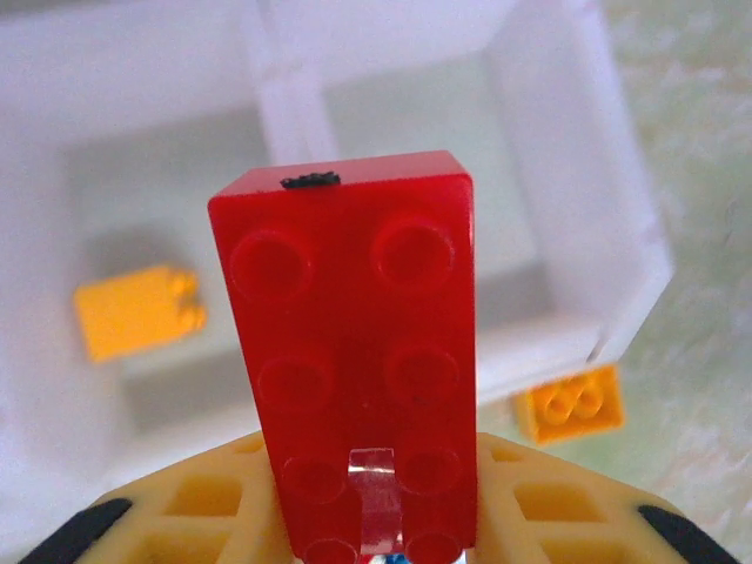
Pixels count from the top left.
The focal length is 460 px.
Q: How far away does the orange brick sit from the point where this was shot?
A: 19.1 centimeters
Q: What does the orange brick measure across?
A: 3.1 centimeters
